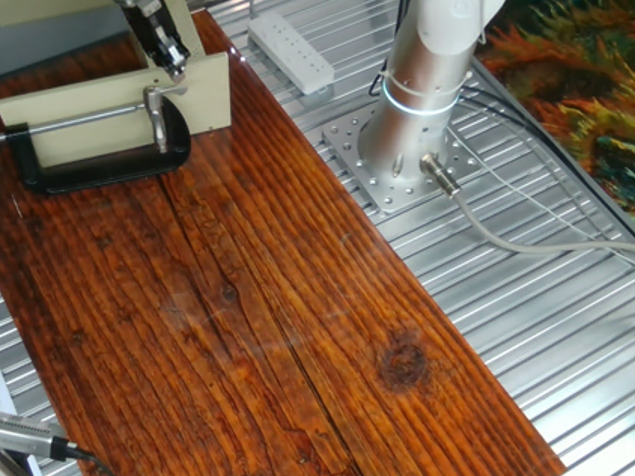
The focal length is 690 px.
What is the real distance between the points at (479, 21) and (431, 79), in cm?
11.6
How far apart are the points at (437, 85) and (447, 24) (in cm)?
11.9
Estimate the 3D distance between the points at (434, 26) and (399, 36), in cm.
9.3
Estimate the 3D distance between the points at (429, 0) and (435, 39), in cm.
7.3
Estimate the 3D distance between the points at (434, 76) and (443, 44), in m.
0.062
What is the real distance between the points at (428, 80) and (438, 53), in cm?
5.4
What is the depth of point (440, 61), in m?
1.010
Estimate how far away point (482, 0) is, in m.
0.915
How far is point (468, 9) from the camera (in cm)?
92.6
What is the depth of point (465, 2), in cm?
91.5
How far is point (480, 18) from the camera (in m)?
0.943
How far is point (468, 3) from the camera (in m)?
0.917
